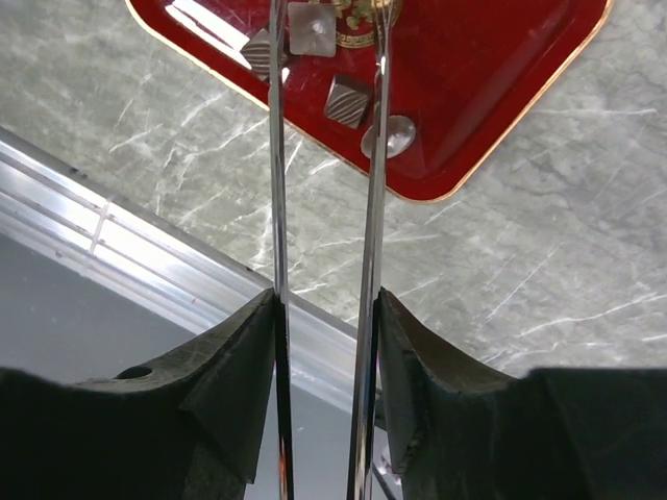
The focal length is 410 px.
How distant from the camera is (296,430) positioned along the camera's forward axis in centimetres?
45.0

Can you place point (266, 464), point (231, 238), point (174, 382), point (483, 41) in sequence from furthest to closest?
point (266, 464)
point (231, 238)
point (483, 41)
point (174, 382)

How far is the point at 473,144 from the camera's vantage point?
0.886 ft

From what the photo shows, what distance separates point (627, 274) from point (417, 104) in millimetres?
212

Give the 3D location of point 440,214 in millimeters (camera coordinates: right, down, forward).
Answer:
(74, -25, 306)

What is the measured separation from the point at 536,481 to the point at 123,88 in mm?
328

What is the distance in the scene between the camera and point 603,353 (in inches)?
14.04

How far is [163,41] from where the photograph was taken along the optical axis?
24.6 centimetres

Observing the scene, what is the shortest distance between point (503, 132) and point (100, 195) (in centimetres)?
30.6

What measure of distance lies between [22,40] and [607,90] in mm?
383

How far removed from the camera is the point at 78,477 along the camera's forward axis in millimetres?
44

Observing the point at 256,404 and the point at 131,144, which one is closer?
the point at 256,404

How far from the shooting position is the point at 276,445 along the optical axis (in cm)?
46.0

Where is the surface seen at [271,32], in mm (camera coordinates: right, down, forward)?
(-41, -127, 240)

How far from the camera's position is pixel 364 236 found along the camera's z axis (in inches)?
12.69

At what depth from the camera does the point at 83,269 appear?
36.8 cm

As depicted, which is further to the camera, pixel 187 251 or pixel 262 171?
pixel 187 251
